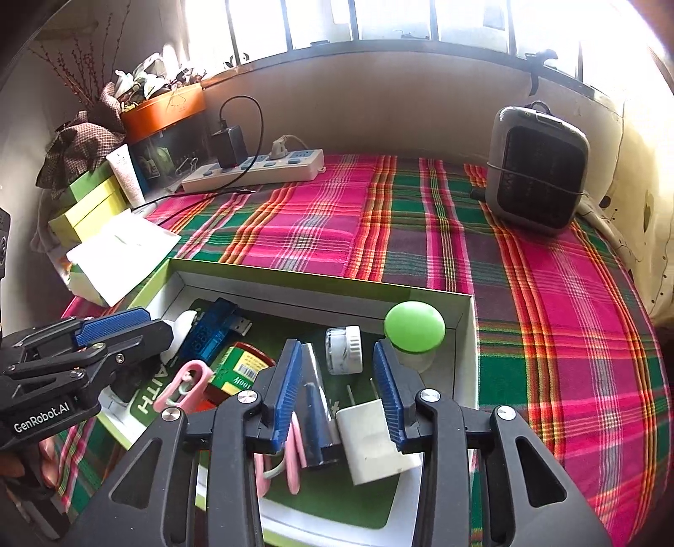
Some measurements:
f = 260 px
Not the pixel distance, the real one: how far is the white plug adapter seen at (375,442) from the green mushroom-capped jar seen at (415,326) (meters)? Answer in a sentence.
The green mushroom-capped jar seen at (415,326) lies at a distance from the white plug adapter seen at (375,442) of about 0.063 m.
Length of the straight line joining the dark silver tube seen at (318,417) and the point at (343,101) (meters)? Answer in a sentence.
The dark silver tube seen at (318,417) and the point at (343,101) sit about 0.495 m from each other.
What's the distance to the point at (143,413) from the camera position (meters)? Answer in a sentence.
The distance from the camera to the point at (143,413) is 0.132 m.
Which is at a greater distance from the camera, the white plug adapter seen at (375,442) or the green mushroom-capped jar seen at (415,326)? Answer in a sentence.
Comparing the green mushroom-capped jar seen at (415,326) and the white plug adapter seen at (375,442), the more distant object is the green mushroom-capped jar.
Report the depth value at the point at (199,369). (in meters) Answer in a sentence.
From the viewpoint of this photo, the point at (199,369) is 0.142 m away.
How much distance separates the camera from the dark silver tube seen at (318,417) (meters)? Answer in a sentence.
The z-distance from the camera to the dark silver tube seen at (318,417) is 0.123 m.
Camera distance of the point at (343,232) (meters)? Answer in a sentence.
The point at (343,232) is at a depth of 0.252 m.
